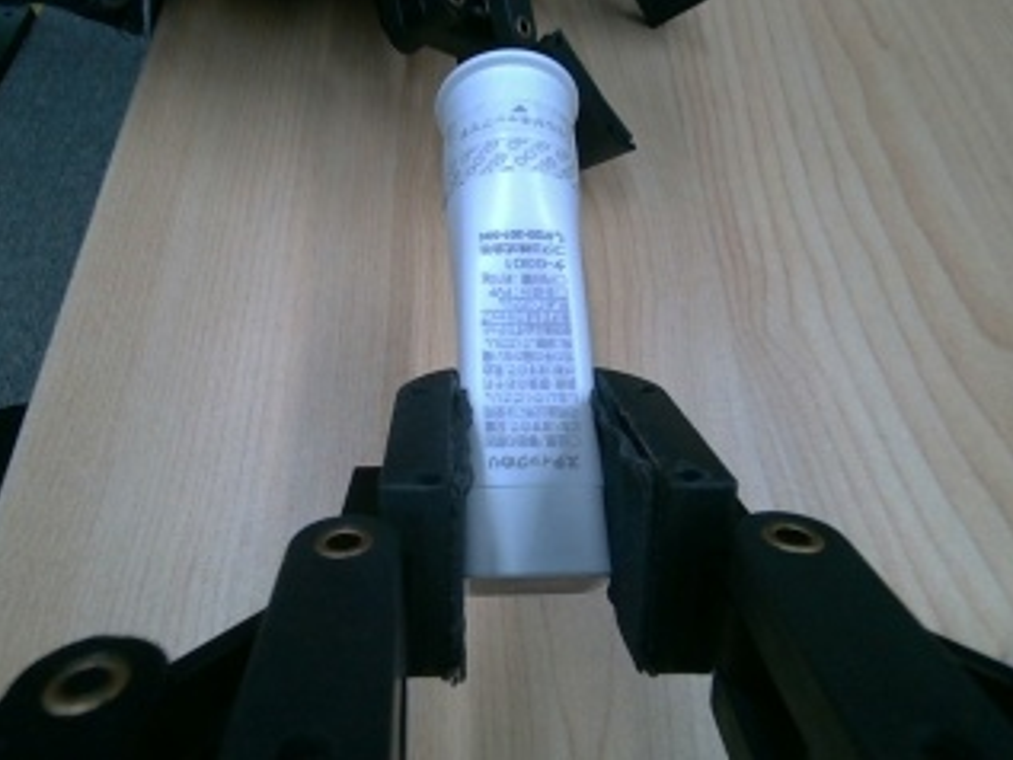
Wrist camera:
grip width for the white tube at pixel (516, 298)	1.7 centimetres
